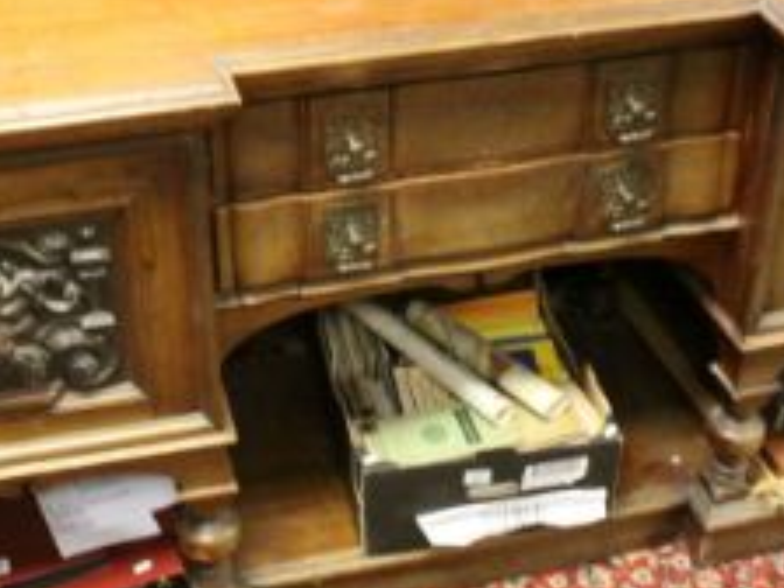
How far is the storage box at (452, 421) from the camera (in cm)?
157.3
